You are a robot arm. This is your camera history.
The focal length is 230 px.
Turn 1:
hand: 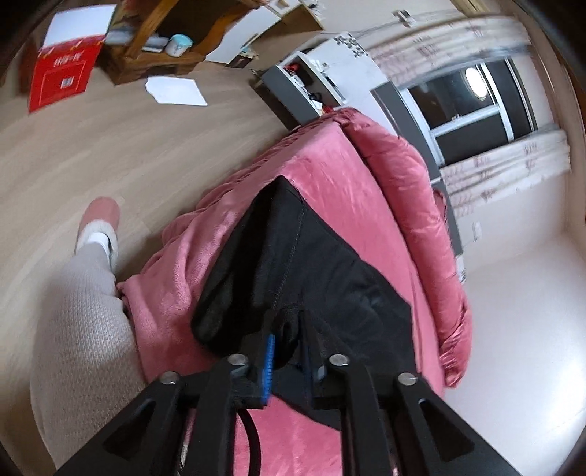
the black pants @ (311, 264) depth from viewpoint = 0.21 m
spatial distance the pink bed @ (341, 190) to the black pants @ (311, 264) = 0.25 m
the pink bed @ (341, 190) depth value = 0.41 m
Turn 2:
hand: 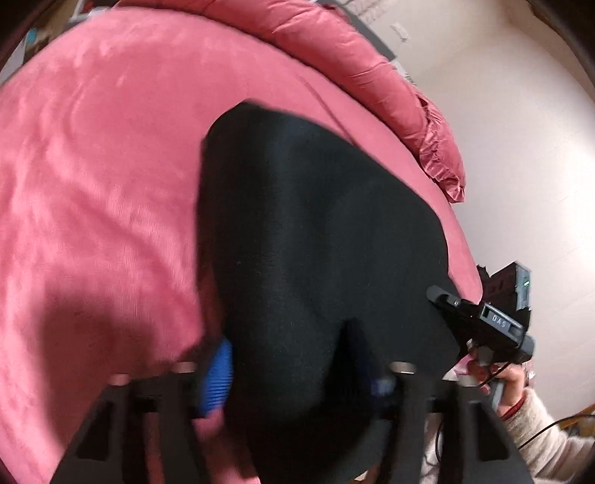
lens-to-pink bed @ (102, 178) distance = 0.11 m
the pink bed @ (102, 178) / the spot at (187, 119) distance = 0.09 m
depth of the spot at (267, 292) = 0.10 m
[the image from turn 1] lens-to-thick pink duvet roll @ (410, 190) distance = 0.68 m
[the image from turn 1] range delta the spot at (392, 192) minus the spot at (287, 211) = 0.50 m
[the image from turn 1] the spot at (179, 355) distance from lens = 0.12 m
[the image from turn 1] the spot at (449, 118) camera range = 1.40 m
